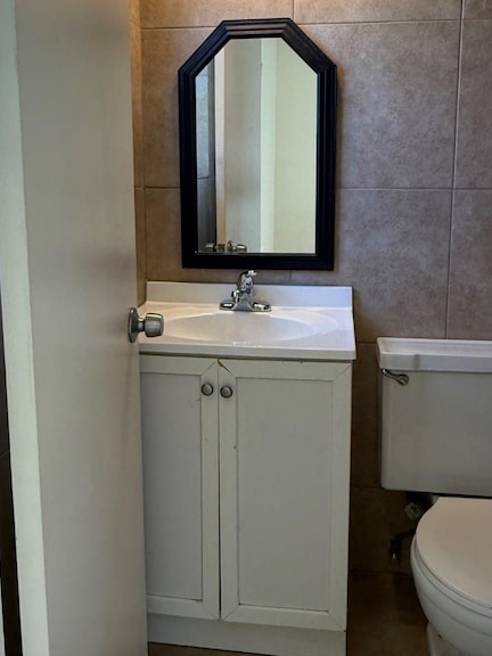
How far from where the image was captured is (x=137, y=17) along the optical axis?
5.92 ft

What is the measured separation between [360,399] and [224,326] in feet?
1.62

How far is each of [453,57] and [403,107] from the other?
0.19 m

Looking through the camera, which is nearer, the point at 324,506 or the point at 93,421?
the point at 93,421

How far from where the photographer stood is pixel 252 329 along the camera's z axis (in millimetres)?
1885

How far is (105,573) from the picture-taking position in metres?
1.20

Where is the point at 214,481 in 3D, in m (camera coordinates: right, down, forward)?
(-0.08, 0.39, 1.69)

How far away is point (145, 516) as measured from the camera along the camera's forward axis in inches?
69.1

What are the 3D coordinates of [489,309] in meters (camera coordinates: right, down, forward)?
(0.73, -0.06, 1.89)

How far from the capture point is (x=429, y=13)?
171 cm

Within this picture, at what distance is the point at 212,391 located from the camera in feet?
5.32

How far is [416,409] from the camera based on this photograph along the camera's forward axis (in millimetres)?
1786

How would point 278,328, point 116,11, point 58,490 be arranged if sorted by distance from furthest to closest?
point 278,328, point 116,11, point 58,490

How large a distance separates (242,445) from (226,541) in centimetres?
27

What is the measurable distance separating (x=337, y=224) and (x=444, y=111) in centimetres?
45

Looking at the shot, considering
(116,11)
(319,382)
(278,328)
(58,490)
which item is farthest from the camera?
(278,328)

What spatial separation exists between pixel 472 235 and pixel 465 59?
50cm

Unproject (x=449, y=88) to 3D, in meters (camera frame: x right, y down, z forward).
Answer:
(0.58, -0.68, 1.75)

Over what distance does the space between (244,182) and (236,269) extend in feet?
0.88

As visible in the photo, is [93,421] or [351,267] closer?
[93,421]

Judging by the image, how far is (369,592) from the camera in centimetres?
206

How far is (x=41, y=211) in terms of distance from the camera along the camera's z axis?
826 millimetres

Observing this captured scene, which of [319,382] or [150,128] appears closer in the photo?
[319,382]
